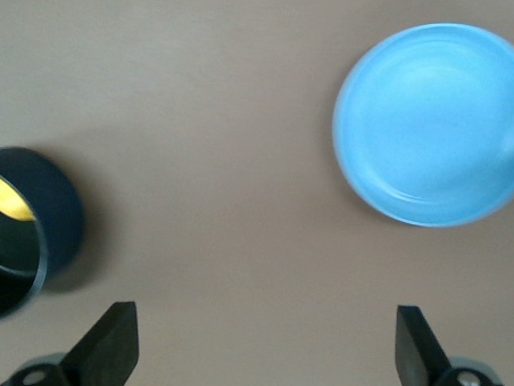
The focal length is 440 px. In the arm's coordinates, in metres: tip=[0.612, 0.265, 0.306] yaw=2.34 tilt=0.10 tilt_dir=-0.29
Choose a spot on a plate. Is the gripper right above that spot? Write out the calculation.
Plate: pixel (439, 122)
Where the gripper would land: (311, 161)
Gap right in the image ≈ 0.130 m
Gap up in the image ≈ 0.042 m
Image right, in the arm's axes = (cos(yaw), sin(yaw)) = (cos(2.34), sin(2.34)) = (-0.696, 0.718)
Image up, in the arm's axes = (-sin(yaw), cos(yaw)) = (-0.718, -0.696)
Move = gap right × image right + gap up × image up = 0.130 × (-0.696, 0.718) + 0.042 × (-0.718, -0.696) = (-0.121, 0.064) m
Goal = tip + move = (0.612, 0.265) + (-0.121, 0.064) = (0.491, 0.329) m
Length of the move = √((-0.121)² + 0.064²) = 0.137 m
Lined up (within 0.02 m)? 0.137 ≥ 0.02, so no
